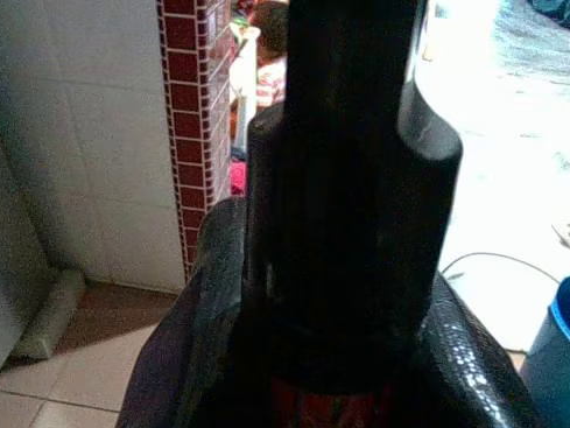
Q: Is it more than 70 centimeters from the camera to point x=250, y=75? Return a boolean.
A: True
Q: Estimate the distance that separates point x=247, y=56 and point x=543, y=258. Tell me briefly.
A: Estimated: 91 centimeters.
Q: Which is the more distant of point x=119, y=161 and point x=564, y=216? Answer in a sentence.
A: Point x=564, y=216, it's more distant.
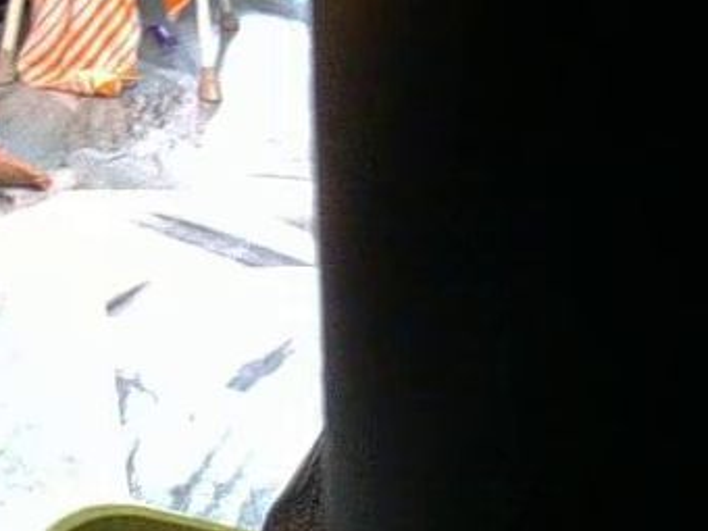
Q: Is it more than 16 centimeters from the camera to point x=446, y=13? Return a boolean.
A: False
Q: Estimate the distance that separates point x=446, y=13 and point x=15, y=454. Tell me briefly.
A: Estimated: 115 centimeters.
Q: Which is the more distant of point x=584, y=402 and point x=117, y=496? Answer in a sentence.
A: Point x=117, y=496, it's more distant.
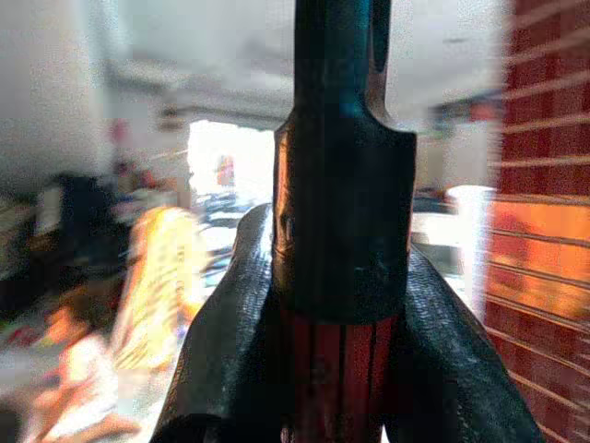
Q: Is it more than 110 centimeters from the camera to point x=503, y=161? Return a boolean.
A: False
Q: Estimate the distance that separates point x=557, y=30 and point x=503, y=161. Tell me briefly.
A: Estimated: 17 centimeters.
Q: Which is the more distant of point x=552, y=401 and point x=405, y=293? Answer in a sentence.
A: Point x=552, y=401, it's more distant.
